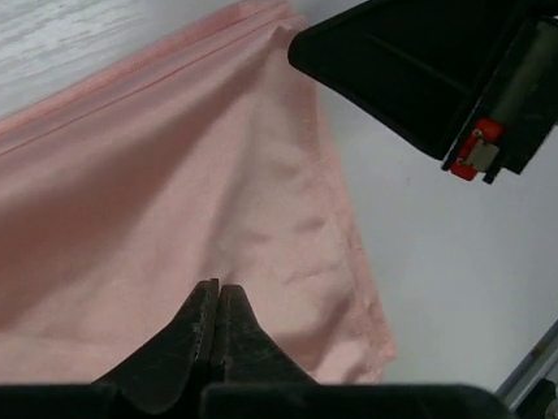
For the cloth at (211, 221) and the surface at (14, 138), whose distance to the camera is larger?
cloth at (211, 221)
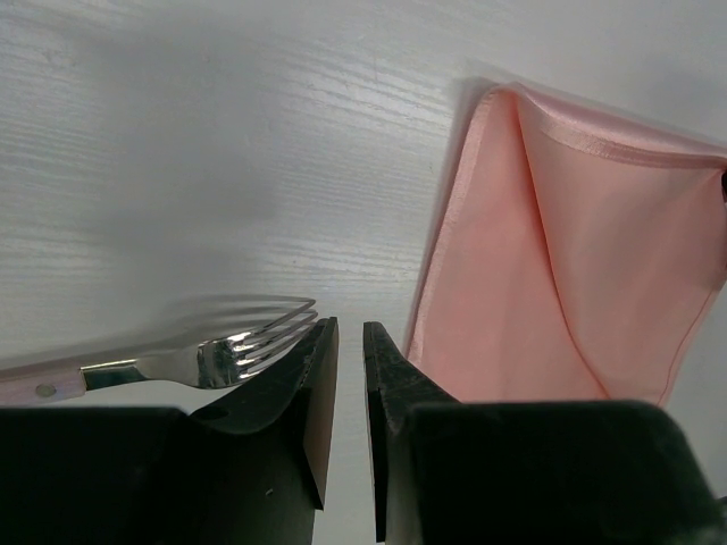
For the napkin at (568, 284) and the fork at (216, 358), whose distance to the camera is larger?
napkin
